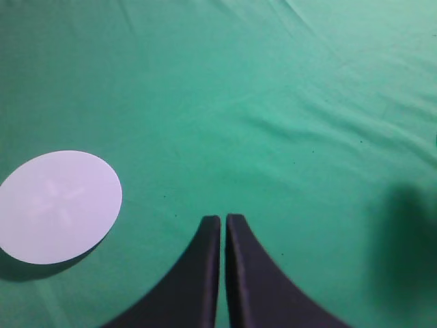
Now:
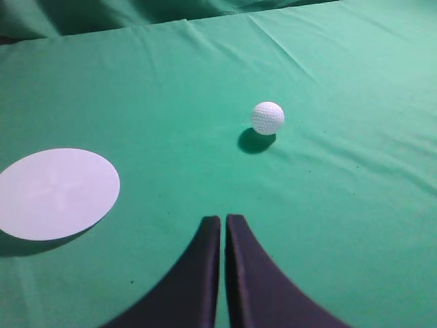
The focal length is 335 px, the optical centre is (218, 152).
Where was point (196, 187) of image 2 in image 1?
[199, 183]
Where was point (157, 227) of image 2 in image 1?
[166, 232]
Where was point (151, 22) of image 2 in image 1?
out of view
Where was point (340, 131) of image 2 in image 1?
[342, 98]
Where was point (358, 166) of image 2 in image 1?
[361, 140]
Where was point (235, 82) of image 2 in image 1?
[225, 42]
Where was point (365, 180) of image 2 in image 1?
[369, 157]
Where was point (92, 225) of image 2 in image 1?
[101, 239]
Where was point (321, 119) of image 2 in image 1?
[322, 85]
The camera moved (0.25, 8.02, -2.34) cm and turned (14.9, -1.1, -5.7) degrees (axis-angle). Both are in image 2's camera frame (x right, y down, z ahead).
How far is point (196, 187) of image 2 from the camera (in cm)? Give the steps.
Same point in image 1: (199, 183)
Lens distortion: small
Corrected for the turn = (199, 183) rotated by (-14.9, 1.1, 5.7) degrees = (197, 273)
Shift in y = 273 - 187 = 86 px
Pixels from centre = 273 - 152 = 121 px
Depth = (focal length × move down - pixels from centre × move ahead) / shift = (335 × 8.02 - 121 × (-2.34)) / 86 = (2686.7 - (-283.14)) / 86 = 2969.84 / 86 = 34.5 cm
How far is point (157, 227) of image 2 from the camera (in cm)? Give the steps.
Same point in image 1: (166, 232)
Lens distortion: small
Corrected for the turn = (166, 232) rotated by (-14.9, 1.1, 5.7) degrees = (155, 326)
Shift in y = 326 - 227 = 99 px
Pixels from centre = 326 - 152 = 174 px
Depth = (focal length × move down - pixels from centre × move ahead) / shift = (335 × 8.02 - 174 × (-2.34)) / 99 = (2686.7 - (-407.16)) / 99 = 3093.86 / 99 = 31.3 cm
